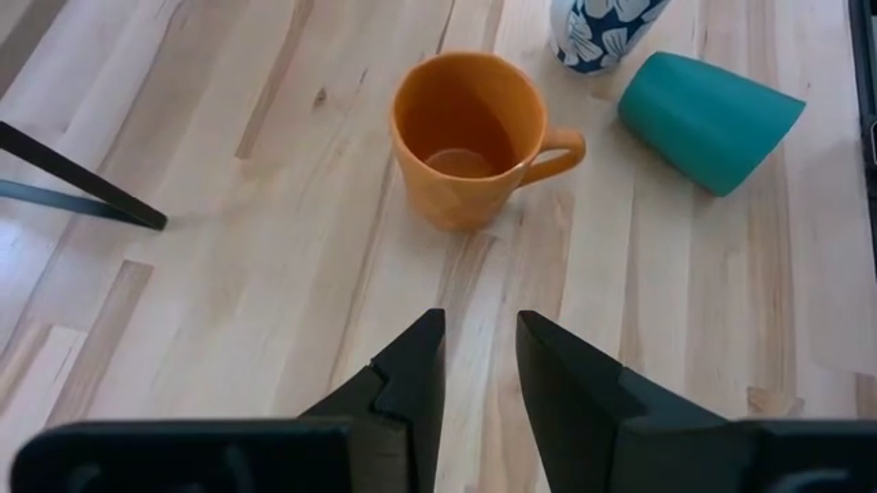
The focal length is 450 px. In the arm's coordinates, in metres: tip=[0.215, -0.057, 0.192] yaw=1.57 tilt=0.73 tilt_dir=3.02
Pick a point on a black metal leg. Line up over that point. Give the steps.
Black metal leg: pixel (119, 207)
Where the gripper would land: (427, 387)
Gap right in the picture ≈ -0.195 m
Gap up in the picture ≈ 0.103 m
Picture right, in the arm's axes = (cos(yaw), sin(yaw)) = (cos(1.57), sin(1.57)) = (0.001, 1.000)
Picture up, in the arm's axes = (-sin(yaw), cos(yaw)) = (-1.000, 0.001)
Move = gap right * picture right + gap up * picture up = -0.195 * (0.001, 1.000) + 0.103 * (-1.000, 0.001) = (-0.103, -0.195) m
Target = tip + move = (0.215, -0.057) + (-0.103, -0.195) = (0.112, -0.252) m
Length of the move = sqrt((-0.103)^2 + (-0.195)^2) = 0.221 m
Already lined up (within 0.02 m)? 0.221 >= 0.02, so no
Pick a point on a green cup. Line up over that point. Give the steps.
Green cup: pixel (714, 118)
Where the gripper would land: (427, 387)
Gap right in the picture ≈ 0.182 m
Gap up in the picture ≈ 0.164 m
Picture right, in the arm's axes = (cos(yaw), sin(yaw)) = (cos(1.57), sin(1.57)) = (0.001, 1.000)
Picture up, in the arm's axes = (-sin(yaw), cos(yaw)) = (-1.000, 0.001)
Move = gap right * picture right + gap up * picture up = 0.182 * (0.001, 1.000) + 0.164 * (-1.000, 0.001) = (-0.164, 0.182) m
Target = tip + move = (0.215, -0.057) + (-0.164, 0.182) = (0.051, 0.125) m
Length of the move = sqrt((-0.164)^2 + 0.182^2) = 0.245 m
Already lined up (within 0.02 m)? 0.245 >= 0.02, so no
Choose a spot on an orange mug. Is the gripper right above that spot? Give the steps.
Orange mug: pixel (473, 134)
Where the gripper would land: (427, 387)
Gap right in the picture ≈ 0.029 m
Gap up in the picture ≈ 0.173 m
Picture right, in the arm's axes = (cos(yaw), sin(yaw)) = (cos(1.57), sin(1.57)) = (0.001, 1.000)
Picture up, in the arm's axes = (-sin(yaw), cos(yaw)) = (-1.000, 0.001)
Move = gap right * picture right + gap up * picture up = 0.029 * (0.001, 1.000) + 0.173 * (-1.000, 0.001) = (-0.173, 0.029) m
Target = tip + move = (0.215, -0.057) + (-0.173, 0.029) = (0.042, -0.028) m
Length of the move = sqrt((-0.173)^2 + 0.029^2) = 0.175 m
Lined up (within 0.02 m)? 0.175 >= 0.02, so no
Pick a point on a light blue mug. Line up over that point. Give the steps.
Light blue mug: pixel (598, 26)
Where the gripper would land: (427, 387)
Gap right in the picture ≈ 0.117 m
Gap up in the picture ≈ 0.246 m
Picture right, in the arm's axes = (cos(yaw), sin(yaw)) = (cos(1.57), sin(1.57)) = (0.001, 1.000)
Picture up, in the arm's axes = (-sin(yaw), cos(yaw)) = (-1.000, 0.001)
Move = gap right * picture right + gap up * picture up = 0.117 * (0.001, 1.000) + 0.246 * (-1.000, 0.001) = (-0.246, 0.117) m
Target = tip + move = (0.215, -0.057) + (-0.246, 0.117) = (-0.031, 0.060) m
Length of the move = sqrt((-0.246)^2 + 0.117^2) = 0.272 m
Already lined up (within 0.02 m)? 0.272 >= 0.02, so no
